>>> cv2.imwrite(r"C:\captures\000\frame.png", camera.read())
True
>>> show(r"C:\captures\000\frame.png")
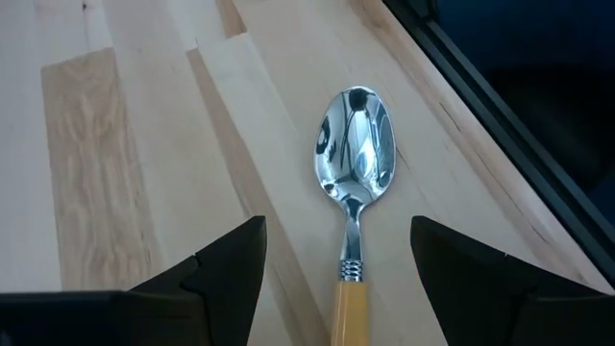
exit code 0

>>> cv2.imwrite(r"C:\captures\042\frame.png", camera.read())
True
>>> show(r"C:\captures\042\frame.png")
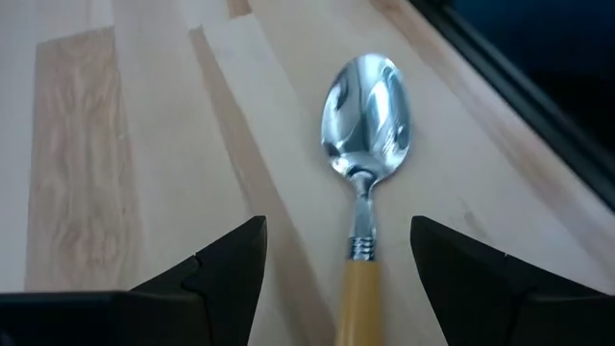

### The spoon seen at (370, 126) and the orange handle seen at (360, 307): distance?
That's roughly 2.7 inches.

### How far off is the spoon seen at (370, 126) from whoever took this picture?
5.0 inches from the camera.

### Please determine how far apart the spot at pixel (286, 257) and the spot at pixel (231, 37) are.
The distance is about 5.3 inches.

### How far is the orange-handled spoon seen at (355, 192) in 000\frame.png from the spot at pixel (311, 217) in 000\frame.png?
roughly 1.0 inches

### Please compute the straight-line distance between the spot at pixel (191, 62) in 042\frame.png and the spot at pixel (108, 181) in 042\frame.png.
It comes to 3.1 inches.

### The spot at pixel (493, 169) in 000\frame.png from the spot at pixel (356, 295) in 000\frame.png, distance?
Around 3.8 inches, point to point.

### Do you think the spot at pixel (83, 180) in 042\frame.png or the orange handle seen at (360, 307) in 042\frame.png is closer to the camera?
Going with the orange handle seen at (360, 307) in 042\frame.png.

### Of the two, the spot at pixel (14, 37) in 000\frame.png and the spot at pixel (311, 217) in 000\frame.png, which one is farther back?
The spot at pixel (14, 37) in 000\frame.png is the farther one.

